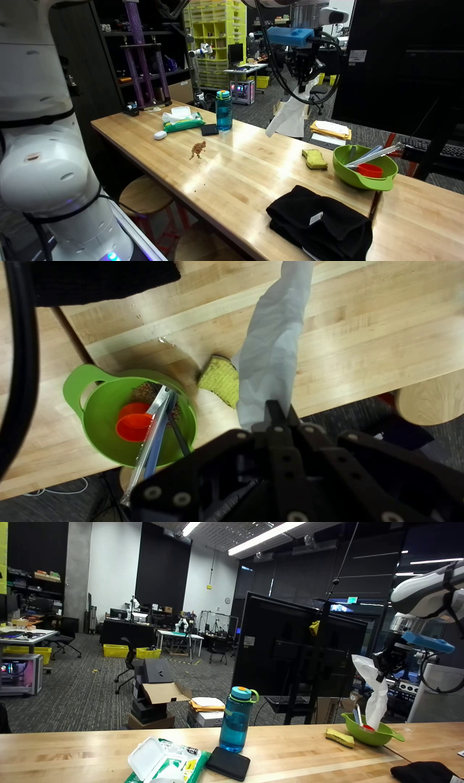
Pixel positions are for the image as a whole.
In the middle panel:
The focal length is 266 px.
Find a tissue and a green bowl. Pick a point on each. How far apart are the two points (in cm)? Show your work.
Tissue: pixel (270, 347), depth ≈ 16.8 cm
Green bowl: pixel (99, 420), depth ≈ 47.5 cm
Difference in the image plane ≈ 27.3 cm
Depth difference = 47.5 - 16.8 = 30.7 cm
Distance = sqrt(difference in the image plane^2 + depth difference^2) = sqrt(27.3^2 + 30.7^2) = 41.1 cm
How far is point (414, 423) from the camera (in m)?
1.001
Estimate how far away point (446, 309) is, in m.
0.475
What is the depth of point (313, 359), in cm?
50.5
